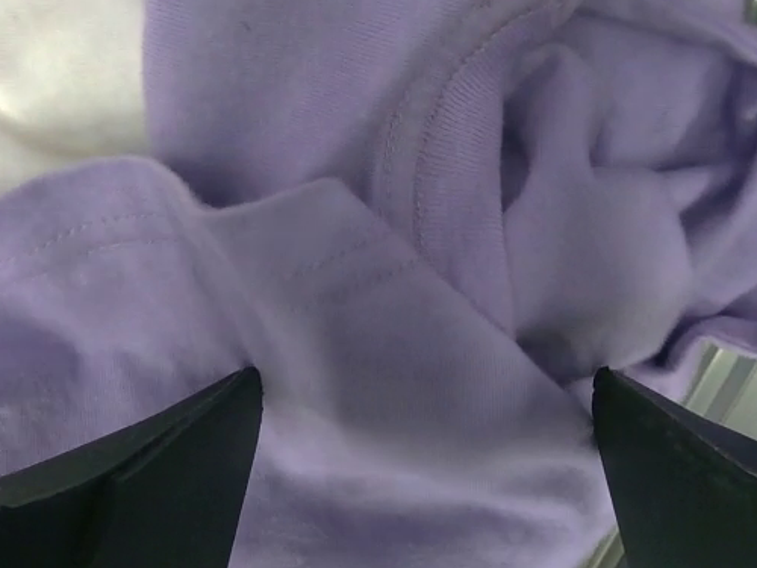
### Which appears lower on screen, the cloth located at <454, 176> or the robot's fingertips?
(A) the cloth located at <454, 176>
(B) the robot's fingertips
B

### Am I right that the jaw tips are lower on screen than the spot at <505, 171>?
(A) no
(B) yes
B

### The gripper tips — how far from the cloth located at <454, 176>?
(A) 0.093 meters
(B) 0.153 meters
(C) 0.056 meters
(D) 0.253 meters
C

